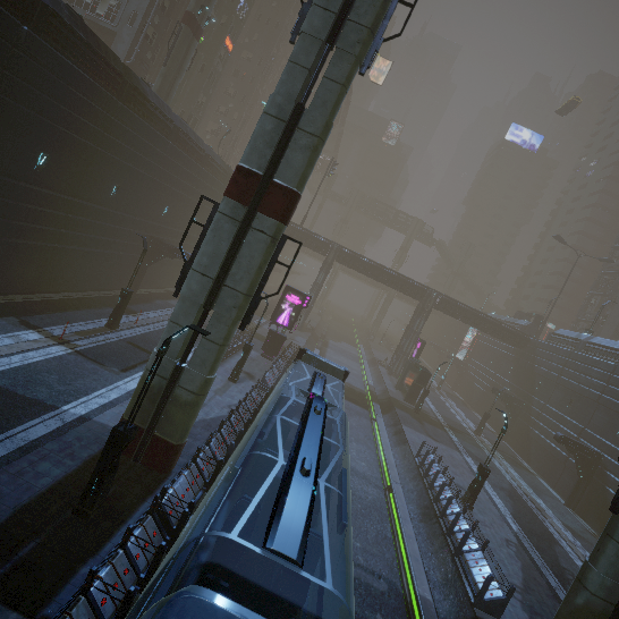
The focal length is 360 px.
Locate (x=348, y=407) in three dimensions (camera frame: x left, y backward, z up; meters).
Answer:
(-3.35, -30.86, -8.15)

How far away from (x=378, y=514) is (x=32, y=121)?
24069 millimetres

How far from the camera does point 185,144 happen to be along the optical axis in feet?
93.2

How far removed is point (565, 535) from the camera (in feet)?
74.5

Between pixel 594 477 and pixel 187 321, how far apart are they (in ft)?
107

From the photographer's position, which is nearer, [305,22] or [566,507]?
[305,22]

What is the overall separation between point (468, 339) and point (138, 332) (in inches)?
2141

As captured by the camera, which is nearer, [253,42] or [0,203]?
[0,203]

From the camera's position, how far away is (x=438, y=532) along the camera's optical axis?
56.3ft

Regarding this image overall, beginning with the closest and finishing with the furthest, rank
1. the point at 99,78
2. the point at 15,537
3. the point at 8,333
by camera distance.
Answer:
the point at 15,537 < the point at 8,333 < the point at 99,78

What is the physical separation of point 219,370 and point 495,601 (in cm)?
1696

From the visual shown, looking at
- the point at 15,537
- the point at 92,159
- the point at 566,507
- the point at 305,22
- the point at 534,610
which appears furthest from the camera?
the point at 566,507

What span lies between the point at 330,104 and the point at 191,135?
72.3 ft

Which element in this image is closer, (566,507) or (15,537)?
(15,537)

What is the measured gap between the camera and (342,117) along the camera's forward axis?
68083 mm

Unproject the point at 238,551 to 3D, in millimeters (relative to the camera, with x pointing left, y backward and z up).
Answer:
(1149, -6244, -3958)

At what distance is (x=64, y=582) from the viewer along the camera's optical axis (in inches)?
325

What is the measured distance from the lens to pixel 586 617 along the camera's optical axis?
11.3m

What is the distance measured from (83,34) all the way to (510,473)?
131ft

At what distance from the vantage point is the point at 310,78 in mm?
11285

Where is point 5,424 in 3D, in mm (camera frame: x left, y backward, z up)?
(9179, -11554, -3440)

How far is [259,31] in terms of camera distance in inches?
2093

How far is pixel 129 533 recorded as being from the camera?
8.59 m
